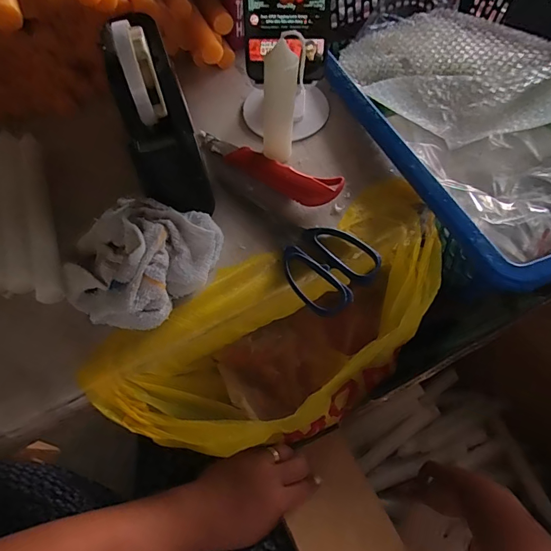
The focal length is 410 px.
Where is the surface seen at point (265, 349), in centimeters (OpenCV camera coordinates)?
(-1.2, 8.7, 48.1)

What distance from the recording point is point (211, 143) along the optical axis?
0.442 meters

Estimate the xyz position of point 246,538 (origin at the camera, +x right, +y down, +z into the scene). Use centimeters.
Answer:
(-2.5, 22.7, 35.3)

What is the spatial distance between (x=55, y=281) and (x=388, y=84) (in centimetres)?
42.7

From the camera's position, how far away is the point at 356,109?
0.445m

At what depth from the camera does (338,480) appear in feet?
1.513

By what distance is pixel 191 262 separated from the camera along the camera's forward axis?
348mm

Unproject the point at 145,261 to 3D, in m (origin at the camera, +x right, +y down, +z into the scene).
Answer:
(-0.103, -0.011, 0.324)

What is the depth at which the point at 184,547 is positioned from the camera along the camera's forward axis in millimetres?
331

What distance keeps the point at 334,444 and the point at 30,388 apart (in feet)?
1.078

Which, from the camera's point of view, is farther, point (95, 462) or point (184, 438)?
point (95, 462)

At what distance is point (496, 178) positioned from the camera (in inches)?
19.02

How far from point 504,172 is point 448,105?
0.103 m

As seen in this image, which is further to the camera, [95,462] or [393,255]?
[95,462]

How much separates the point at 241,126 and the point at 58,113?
0.653ft

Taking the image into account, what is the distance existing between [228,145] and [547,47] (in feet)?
1.418

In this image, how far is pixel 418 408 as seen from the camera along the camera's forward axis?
67.3 centimetres

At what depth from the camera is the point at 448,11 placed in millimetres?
588

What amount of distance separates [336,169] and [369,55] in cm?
25.2

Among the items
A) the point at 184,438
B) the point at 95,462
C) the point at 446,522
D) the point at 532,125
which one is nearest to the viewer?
the point at 184,438

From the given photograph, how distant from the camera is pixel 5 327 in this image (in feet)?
1.159

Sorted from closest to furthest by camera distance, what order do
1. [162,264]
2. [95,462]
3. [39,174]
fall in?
[162,264], [39,174], [95,462]

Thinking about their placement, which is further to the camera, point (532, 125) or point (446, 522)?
point (446, 522)
